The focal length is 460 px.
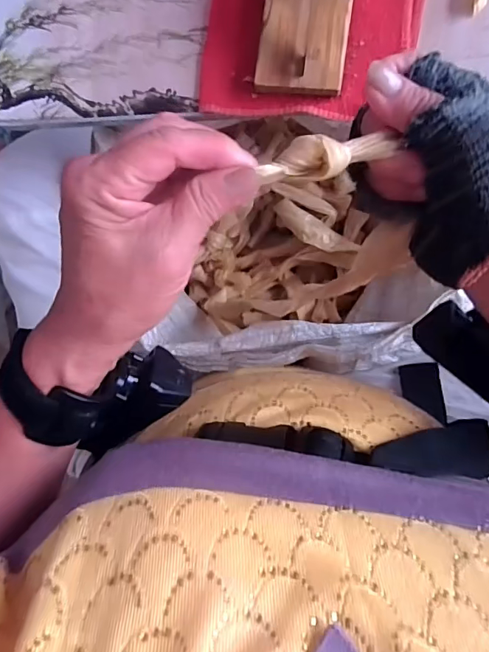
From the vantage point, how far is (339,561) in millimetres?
189

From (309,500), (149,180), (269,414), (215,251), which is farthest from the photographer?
(215,251)

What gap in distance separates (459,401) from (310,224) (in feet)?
0.639

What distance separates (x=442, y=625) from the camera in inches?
7.02

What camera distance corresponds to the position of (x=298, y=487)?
8.50 inches

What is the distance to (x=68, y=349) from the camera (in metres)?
0.209

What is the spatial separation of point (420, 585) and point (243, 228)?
363mm

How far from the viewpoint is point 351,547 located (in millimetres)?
195

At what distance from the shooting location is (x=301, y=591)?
17.7 cm

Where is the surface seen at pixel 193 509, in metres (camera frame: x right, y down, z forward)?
(-0.021, 0.073, 0.195)

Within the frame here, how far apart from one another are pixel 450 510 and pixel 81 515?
0.158 metres

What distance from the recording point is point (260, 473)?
0.221 m

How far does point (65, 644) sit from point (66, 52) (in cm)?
37.8

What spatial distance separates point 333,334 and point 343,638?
0.780 feet

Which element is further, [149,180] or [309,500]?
[309,500]

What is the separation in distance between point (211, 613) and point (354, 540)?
6.4 centimetres

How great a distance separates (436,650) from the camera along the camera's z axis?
0.172 meters

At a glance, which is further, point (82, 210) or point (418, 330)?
point (418, 330)

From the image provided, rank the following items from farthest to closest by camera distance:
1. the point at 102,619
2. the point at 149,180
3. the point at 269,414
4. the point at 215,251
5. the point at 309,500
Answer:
1. the point at 215,251
2. the point at 269,414
3. the point at 309,500
4. the point at 149,180
5. the point at 102,619

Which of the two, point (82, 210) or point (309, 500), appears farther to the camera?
point (309, 500)

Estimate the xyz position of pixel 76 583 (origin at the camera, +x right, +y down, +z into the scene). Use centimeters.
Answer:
(-6.2, 9.2, 17.5)

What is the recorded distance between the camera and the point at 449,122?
0.657ft

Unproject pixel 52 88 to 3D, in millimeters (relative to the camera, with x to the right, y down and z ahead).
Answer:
(-156, -194, 342)
